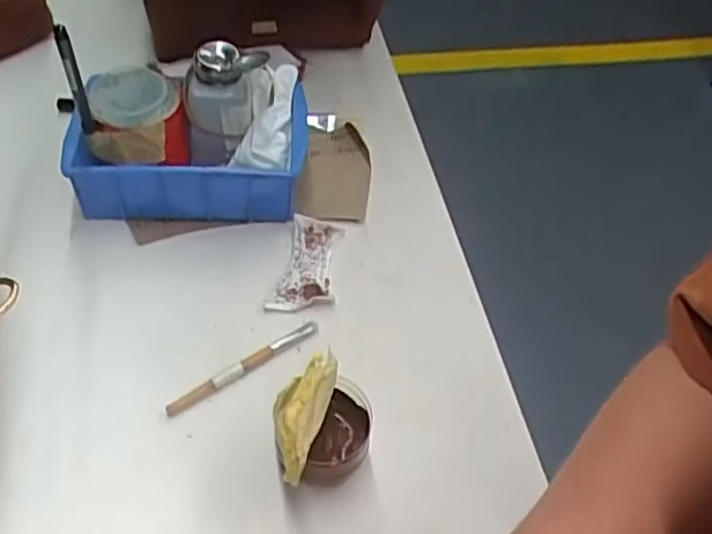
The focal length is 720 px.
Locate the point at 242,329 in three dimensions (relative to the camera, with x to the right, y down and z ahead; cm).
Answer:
(-9.2, 5.1, 57.1)

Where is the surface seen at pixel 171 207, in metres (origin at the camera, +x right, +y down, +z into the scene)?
(-0.161, -0.052, 0.617)

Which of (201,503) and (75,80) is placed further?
(75,80)

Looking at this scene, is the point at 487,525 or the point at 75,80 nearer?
the point at 487,525

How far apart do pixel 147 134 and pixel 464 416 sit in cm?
35.5

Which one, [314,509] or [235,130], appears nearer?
[314,509]

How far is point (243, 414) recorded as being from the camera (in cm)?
50.6

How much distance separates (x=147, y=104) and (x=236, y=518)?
38.1 centimetres

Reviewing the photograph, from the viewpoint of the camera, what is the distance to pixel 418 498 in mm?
478

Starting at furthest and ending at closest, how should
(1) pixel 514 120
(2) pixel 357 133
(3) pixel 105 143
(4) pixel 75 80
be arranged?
1. (2) pixel 357 133
2. (3) pixel 105 143
3. (4) pixel 75 80
4. (1) pixel 514 120

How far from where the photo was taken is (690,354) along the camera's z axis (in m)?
0.33

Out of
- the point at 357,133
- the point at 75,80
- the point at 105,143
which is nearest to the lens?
the point at 75,80

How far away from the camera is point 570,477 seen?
11.93 inches

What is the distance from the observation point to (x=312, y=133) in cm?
70.2

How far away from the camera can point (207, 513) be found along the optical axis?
460 mm

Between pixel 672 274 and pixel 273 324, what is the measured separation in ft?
1.01

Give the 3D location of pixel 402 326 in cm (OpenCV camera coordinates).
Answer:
(3.7, 4.7, 56.6)

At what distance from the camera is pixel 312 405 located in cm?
43.9

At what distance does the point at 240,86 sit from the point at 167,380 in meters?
0.26

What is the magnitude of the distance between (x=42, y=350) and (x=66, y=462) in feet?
0.34

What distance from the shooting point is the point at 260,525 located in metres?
0.46

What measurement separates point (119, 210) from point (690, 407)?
0.48 m

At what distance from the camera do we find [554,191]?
450 mm
